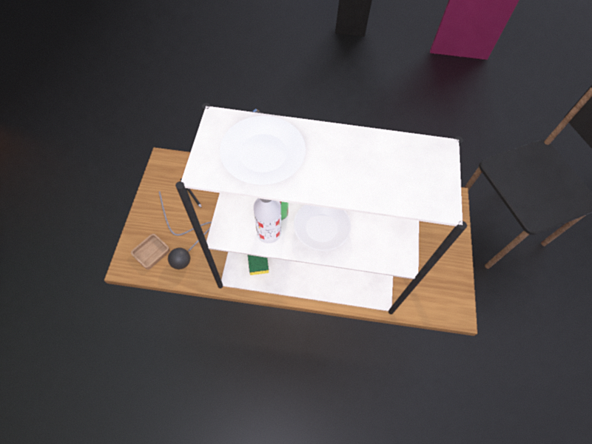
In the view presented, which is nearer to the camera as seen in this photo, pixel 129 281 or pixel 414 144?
pixel 414 144

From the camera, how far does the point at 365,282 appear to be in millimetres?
1276

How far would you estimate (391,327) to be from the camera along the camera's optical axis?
6.983 feet

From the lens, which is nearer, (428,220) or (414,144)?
(428,220)

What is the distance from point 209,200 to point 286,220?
44.4cm

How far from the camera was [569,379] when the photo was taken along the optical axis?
2034 millimetres

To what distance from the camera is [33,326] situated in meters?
2.08

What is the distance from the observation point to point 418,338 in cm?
210.6

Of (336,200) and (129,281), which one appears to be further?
(129,281)

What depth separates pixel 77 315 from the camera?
2113 millimetres

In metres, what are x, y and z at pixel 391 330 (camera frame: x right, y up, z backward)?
(0.487, -0.550, -2.121)

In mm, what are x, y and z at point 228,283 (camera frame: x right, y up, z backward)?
(-205, -184, -1263)

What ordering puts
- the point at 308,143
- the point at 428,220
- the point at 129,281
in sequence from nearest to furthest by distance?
the point at 428,220
the point at 308,143
the point at 129,281

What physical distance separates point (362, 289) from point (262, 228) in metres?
0.46

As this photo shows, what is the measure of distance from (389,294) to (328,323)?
0.93m

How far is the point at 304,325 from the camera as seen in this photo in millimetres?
2120

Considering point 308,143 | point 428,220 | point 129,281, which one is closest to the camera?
point 428,220

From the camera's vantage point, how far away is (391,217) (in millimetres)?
1066

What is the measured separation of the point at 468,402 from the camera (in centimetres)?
197.2

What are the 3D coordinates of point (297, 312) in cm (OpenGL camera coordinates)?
(0.6, -46.7, -215.1)

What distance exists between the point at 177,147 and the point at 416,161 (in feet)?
6.84

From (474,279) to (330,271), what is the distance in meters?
1.31

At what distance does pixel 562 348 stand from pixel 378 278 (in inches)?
56.58
